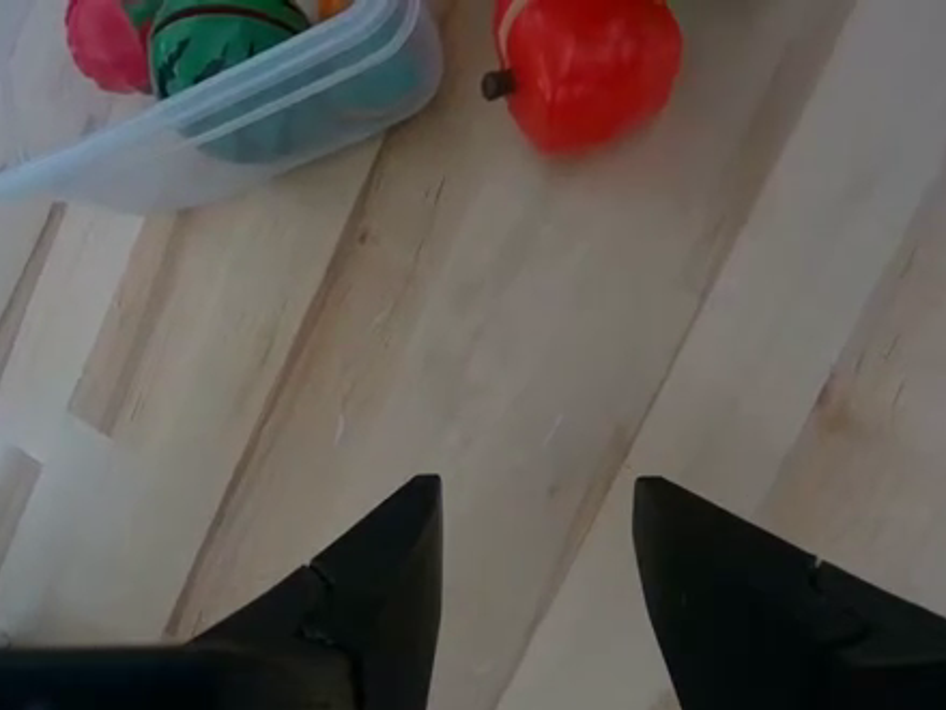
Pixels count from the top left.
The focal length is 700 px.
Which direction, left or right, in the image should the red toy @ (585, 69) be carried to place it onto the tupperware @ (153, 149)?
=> left
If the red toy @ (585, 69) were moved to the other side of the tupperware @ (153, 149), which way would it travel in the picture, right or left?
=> left
